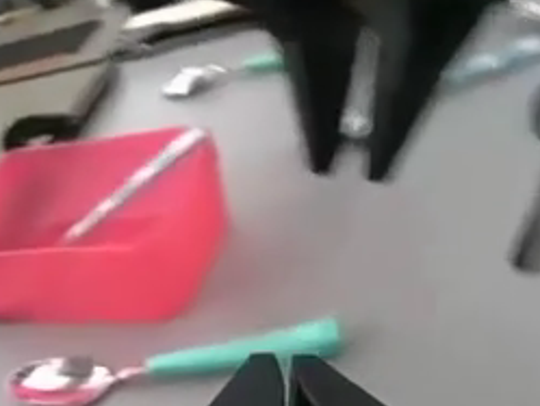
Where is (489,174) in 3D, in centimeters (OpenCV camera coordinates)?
(13.7, -1.7, 45.7)

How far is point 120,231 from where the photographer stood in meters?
0.505

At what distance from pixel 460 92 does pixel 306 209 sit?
0.157 meters

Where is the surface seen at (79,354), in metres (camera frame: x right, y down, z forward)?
(-0.120, 0.095, 0.426)

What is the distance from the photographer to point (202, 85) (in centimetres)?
69.0

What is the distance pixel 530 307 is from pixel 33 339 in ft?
0.994

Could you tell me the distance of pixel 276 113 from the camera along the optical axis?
602mm

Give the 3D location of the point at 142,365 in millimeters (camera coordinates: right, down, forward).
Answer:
(-76, 96, 403)

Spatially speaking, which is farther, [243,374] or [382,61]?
[382,61]

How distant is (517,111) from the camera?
1.651ft

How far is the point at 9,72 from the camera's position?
12.328 ft

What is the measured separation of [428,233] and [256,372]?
345 millimetres

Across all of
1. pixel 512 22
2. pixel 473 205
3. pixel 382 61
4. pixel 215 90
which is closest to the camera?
pixel 382 61

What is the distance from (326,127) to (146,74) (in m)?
0.494

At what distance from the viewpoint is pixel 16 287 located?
0.438m

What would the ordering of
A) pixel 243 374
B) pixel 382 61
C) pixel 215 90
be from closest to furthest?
pixel 243 374, pixel 382 61, pixel 215 90

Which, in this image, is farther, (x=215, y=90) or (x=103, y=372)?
(x=215, y=90)

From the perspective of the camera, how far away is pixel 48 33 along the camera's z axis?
13.387 ft

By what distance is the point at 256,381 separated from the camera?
0.092 m

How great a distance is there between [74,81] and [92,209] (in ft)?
9.925

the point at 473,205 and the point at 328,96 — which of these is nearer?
the point at 328,96

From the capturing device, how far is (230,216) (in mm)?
501
